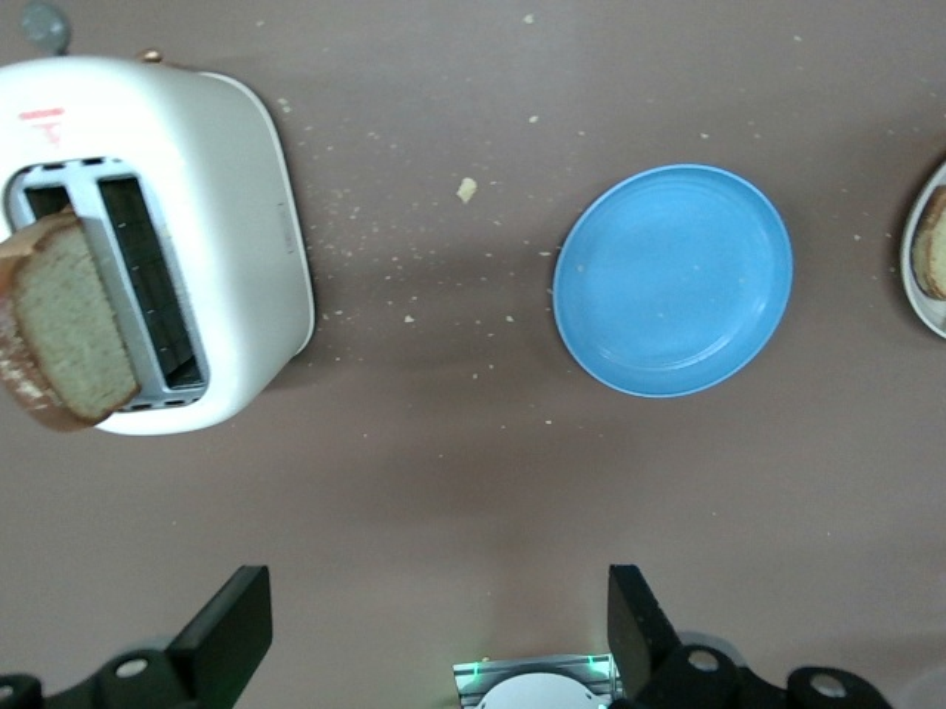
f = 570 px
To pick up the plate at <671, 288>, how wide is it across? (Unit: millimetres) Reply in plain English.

Something like 198 millimeters.

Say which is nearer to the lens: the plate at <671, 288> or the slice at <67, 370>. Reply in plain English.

the slice

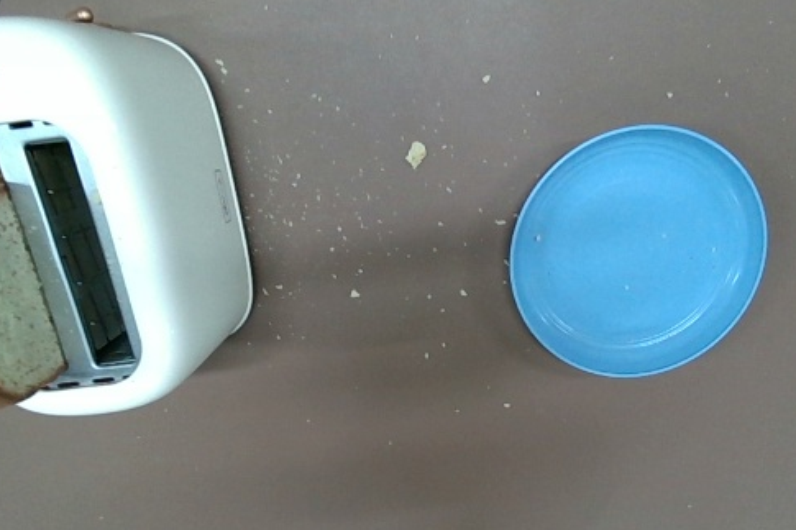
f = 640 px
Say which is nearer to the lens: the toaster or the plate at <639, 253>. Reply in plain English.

the toaster

